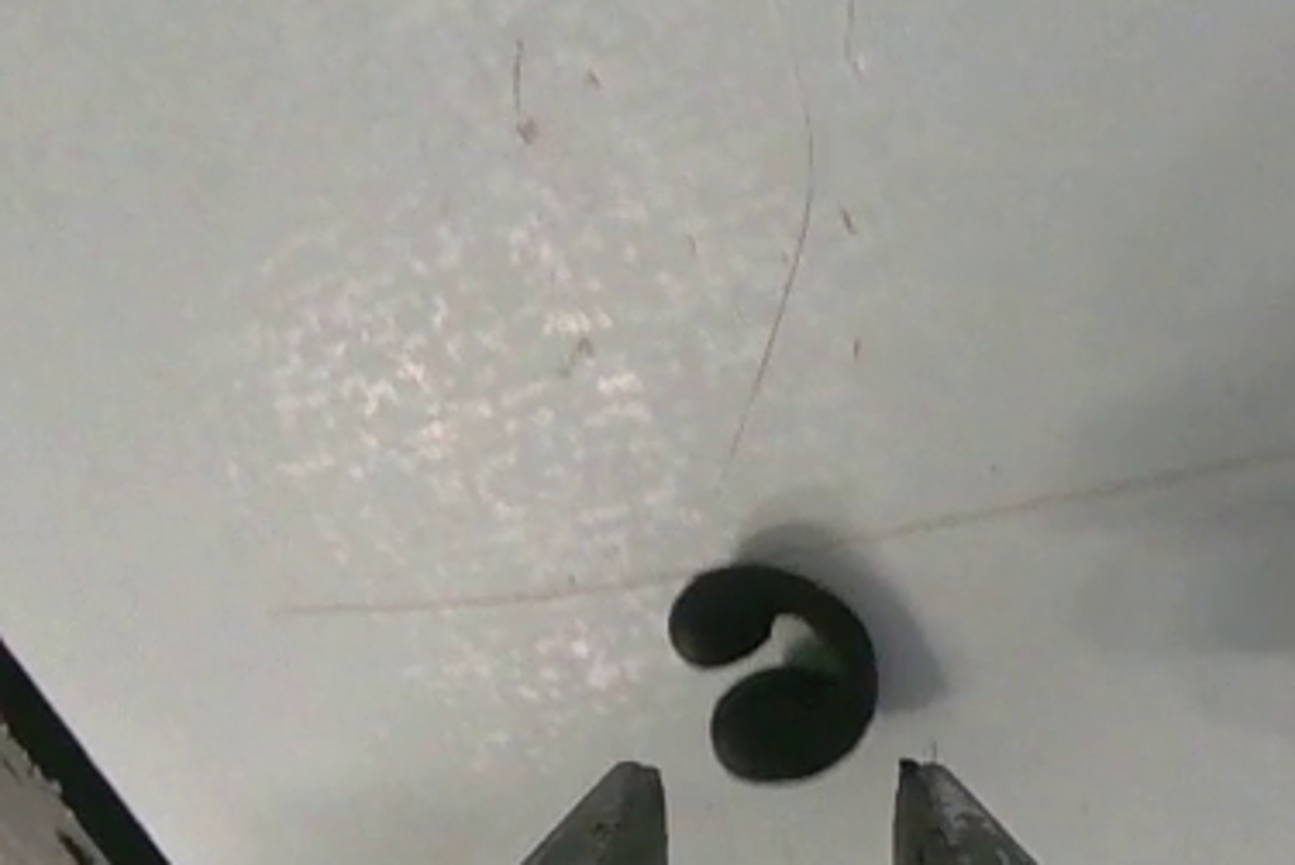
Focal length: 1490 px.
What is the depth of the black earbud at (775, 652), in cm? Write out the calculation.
Real size ≈ 2.6 cm
Edges: (741, 565), (823, 770)
Size in pixels = √((823 − 741)² + (770 − 565)²) = 221 px
Distance = focal length × real size / size in pixels = 1490 × 2.6 / 221 = 17.5 cm
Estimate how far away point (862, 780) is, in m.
0.189
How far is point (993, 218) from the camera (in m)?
0.134
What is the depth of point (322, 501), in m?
0.212
